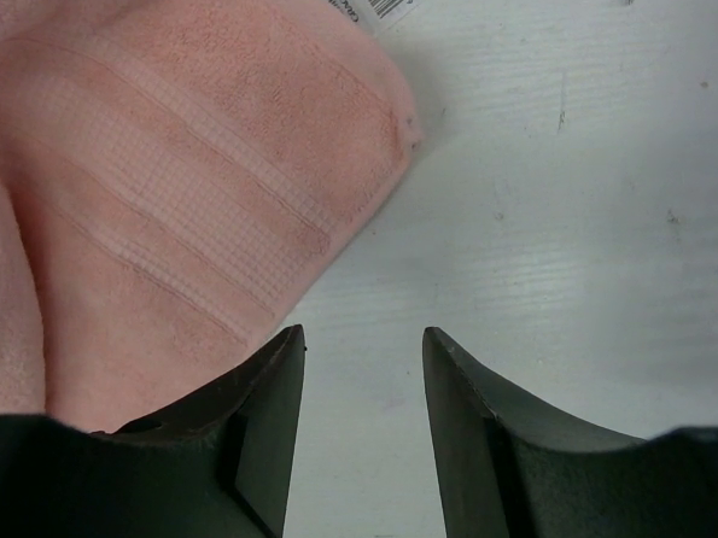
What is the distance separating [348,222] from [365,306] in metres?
0.038

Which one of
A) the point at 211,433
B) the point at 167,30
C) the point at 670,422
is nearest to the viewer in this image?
the point at 211,433

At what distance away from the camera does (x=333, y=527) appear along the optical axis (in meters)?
0.251

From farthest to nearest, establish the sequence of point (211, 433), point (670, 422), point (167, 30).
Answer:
point (670, 422)
point (167, 30)
point (211, 433)

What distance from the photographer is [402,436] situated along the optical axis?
0.743 feet

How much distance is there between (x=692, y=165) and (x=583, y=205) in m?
0.040

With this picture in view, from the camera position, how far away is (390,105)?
17.9cm

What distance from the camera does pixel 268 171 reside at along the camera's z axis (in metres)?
0.193

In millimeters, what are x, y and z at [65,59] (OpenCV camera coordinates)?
(-114, -82, 187)

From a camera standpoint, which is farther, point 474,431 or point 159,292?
point 159,292

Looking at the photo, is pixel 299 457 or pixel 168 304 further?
pixel 299 457

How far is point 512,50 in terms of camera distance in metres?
0.168

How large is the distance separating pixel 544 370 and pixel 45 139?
0.235m

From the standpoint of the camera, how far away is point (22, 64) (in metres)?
0.189

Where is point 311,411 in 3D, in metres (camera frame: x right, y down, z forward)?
(-0.023, 0.069, 0.228)

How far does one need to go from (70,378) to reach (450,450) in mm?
214

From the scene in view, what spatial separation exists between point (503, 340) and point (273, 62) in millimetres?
146

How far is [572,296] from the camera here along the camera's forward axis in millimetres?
194

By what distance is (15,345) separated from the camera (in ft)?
0.673

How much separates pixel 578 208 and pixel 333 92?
0.341ft

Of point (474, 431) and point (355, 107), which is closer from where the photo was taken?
point (474, 431)

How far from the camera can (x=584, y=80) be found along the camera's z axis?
168 mm

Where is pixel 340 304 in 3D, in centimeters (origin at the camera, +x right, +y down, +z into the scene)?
(-0.8, 1.6, 20.8)
